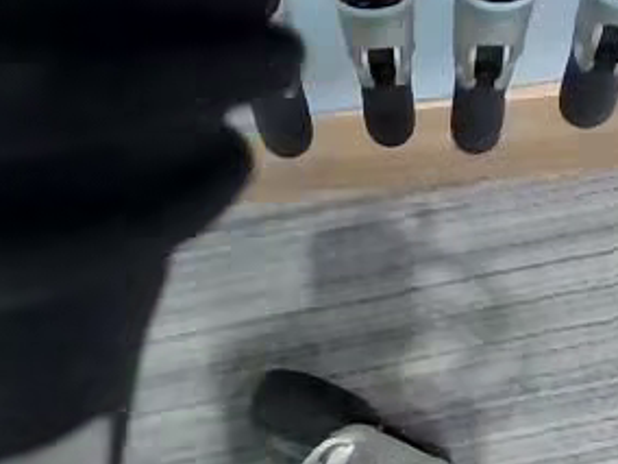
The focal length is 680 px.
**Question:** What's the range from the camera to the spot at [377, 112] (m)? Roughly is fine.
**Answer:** Estimated at 0.21 meters.

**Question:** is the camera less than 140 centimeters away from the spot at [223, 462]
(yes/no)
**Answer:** yes

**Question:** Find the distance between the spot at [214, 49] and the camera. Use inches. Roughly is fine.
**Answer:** 4 inches or so.

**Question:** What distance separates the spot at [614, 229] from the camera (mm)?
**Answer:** Close to 596 millimeters.

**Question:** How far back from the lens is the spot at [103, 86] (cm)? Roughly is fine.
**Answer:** Close to 8 centimeters.

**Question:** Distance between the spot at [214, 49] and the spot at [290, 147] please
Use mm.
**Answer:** I get 124 millimeters.

